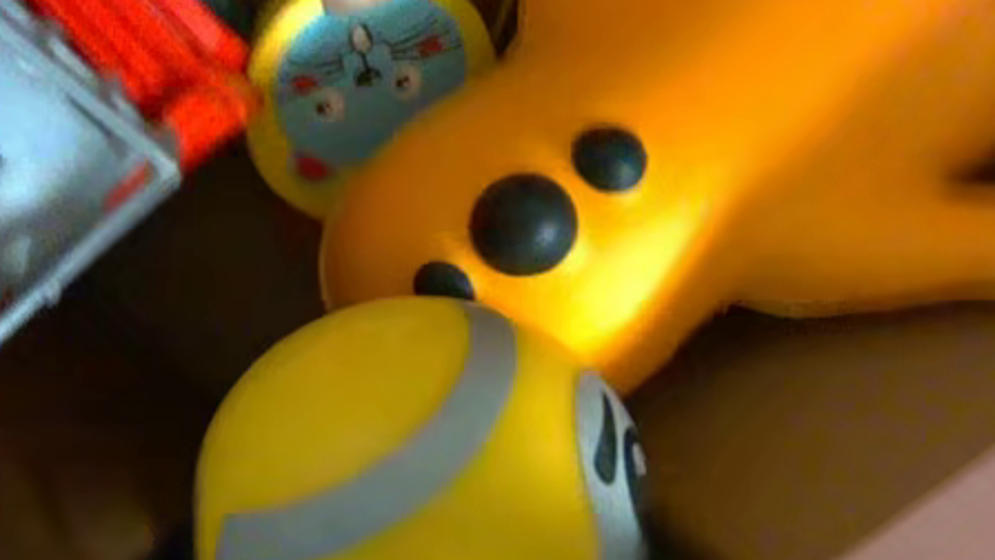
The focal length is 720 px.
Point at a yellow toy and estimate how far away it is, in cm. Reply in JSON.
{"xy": [420, 543], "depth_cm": 6.4}
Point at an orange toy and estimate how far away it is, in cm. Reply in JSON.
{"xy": [807, 32], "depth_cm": 10.1}
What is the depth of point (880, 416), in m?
0.095
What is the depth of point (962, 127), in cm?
10.6
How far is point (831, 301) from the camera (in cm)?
10.9
